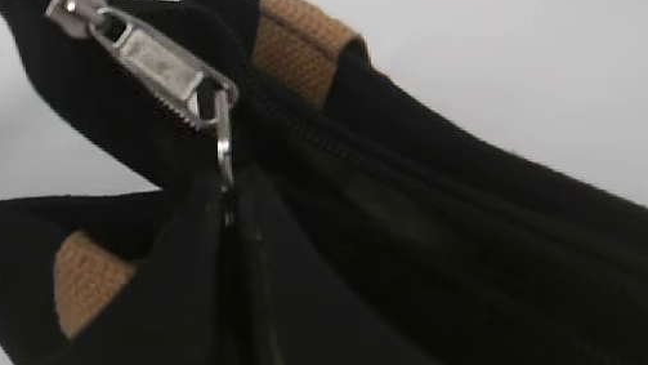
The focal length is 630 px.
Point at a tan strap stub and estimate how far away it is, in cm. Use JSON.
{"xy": [300, 41], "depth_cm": 17.7}
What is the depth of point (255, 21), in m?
0.182
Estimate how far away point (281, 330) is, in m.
0.071
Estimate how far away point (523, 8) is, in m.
0.364
